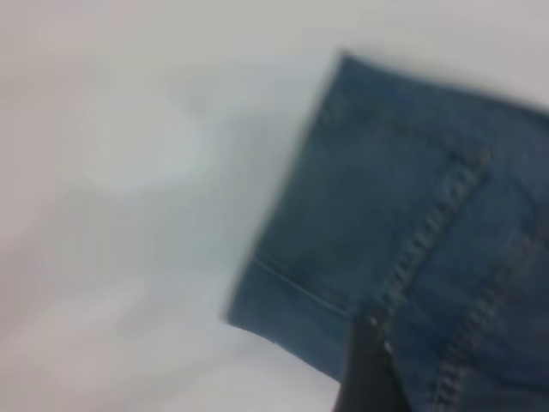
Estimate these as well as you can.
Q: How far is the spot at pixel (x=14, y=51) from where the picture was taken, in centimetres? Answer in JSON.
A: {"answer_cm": 46.3}
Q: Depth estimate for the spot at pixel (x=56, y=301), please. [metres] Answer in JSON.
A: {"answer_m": 0.407}
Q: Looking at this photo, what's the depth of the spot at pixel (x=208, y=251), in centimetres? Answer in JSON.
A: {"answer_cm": 37.7}
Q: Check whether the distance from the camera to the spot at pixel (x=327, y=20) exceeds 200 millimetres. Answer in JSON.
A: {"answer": true}
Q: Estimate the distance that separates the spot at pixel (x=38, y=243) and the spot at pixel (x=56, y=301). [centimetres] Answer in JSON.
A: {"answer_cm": 5.2}
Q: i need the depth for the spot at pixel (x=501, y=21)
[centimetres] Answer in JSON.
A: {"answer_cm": 34.6}
